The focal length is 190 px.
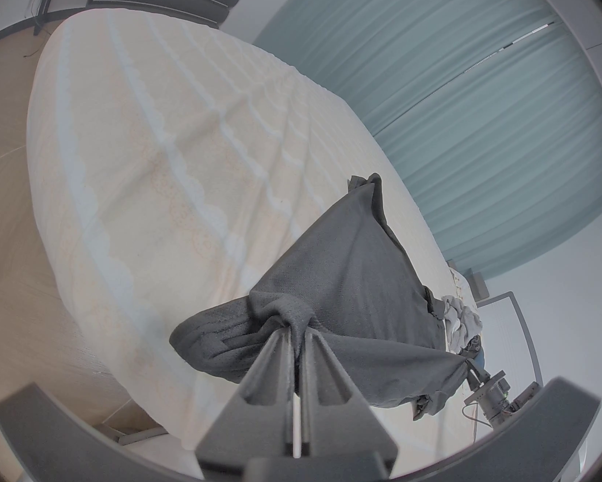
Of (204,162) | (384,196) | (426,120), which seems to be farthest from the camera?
(426,120)

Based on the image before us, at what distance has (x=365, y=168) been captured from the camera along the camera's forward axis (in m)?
0.506

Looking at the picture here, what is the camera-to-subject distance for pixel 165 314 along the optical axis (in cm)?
8.8

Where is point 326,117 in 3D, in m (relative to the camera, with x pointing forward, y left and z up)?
(0.482, -0.077, 0.356)

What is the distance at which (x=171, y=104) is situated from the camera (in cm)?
13.3

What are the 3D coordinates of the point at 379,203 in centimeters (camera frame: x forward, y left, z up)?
(34.7, -15.3, 7.2)

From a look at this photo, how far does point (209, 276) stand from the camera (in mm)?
113

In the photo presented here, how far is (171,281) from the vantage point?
96 millimetres

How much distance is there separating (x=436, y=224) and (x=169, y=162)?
5.918 ft

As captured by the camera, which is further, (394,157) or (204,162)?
(394,157)

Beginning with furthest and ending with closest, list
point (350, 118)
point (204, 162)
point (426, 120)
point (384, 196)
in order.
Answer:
point (426, 120) > point (350, 118) > point (384, 196) > point (204, 162)

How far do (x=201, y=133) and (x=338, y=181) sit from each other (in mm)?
230

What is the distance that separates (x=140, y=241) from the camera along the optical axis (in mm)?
91

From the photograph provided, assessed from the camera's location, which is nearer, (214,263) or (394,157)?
(214,263)

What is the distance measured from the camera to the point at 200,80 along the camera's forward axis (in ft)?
0.561

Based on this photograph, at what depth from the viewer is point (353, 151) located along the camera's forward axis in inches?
19.46

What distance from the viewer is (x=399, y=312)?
27.4cm

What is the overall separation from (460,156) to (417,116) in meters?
0.454

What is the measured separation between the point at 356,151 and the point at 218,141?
478mm

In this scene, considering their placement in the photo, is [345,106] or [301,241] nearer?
[301,241]

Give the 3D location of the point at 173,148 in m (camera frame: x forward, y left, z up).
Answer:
(0.124, 0.103, 0.075)

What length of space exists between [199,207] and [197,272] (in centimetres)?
4.8

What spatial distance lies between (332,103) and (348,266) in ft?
2.589
